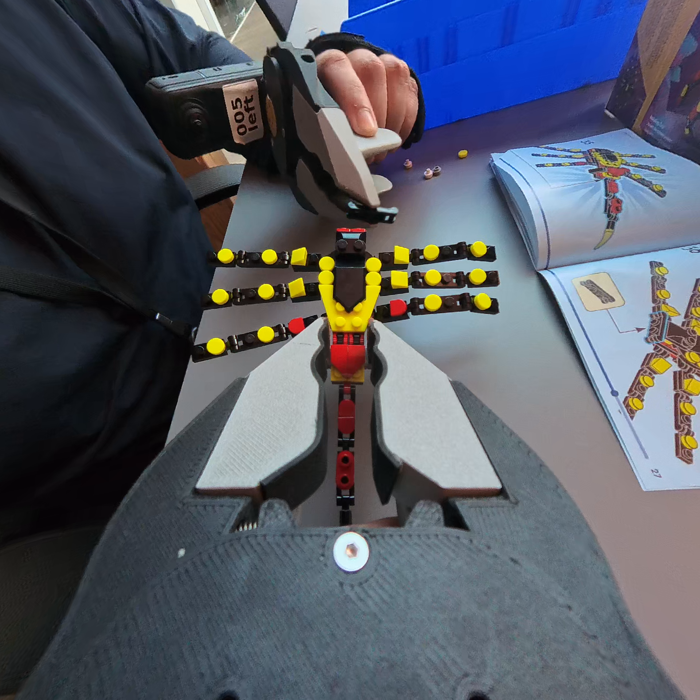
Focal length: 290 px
Which of the box near (662, 76) or the grey table near (521, 387) is the shorter distance from the camera? Tell me briefly.
=> The grey table, by the look of it.
How far away from the viewer does the lego model near (348, 288) sit? Tell me briefly.
=> About 14.6 centimeters.
Work out how far the yellow stud near (462, 153) is from the camera's viewpoint. Tell me briefly.
=> About 27.8 centimeters.
Is the distance from the camera to the open instruction booklet near (606, 234) greater than the distance to the blue bin near (511, 57)? Return a boolean.
=> False
